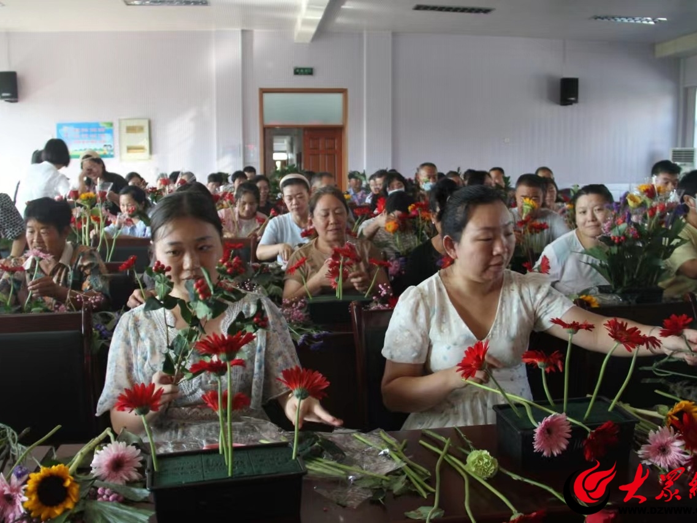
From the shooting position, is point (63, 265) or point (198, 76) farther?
point (198, 76)

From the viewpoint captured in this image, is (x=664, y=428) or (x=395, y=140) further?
(x=395, y=140)

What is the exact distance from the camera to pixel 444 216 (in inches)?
73.4

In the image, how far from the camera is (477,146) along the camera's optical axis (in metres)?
11.2

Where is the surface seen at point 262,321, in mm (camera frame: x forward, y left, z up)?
(1032, 130, -91)

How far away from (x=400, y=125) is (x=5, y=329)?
31.7 ft

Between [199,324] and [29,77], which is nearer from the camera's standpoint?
[199,324]

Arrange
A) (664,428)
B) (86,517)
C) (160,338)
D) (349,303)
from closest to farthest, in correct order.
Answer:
(86,517) < (664,428) < (160,338) < (349,303)

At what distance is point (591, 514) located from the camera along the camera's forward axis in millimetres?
1023

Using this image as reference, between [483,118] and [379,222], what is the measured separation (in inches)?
306

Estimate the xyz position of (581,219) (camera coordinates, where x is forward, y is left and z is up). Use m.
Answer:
(3.24, -1.10, 0.20)

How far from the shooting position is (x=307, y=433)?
1243 mm

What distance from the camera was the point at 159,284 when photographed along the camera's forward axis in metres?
1.08

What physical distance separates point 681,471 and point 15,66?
432 inches

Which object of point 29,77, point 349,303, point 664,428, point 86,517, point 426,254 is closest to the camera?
point 86,517

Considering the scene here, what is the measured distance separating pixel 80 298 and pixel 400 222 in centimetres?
176

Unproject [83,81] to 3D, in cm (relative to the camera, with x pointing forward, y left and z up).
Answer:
(1016, 398, 270)

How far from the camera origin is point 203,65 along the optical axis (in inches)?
407

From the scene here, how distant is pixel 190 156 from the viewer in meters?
10.5

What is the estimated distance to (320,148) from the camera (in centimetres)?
1085

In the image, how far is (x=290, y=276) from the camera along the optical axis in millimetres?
2939

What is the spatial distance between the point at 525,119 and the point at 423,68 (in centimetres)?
193

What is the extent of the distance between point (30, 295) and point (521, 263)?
211 cm
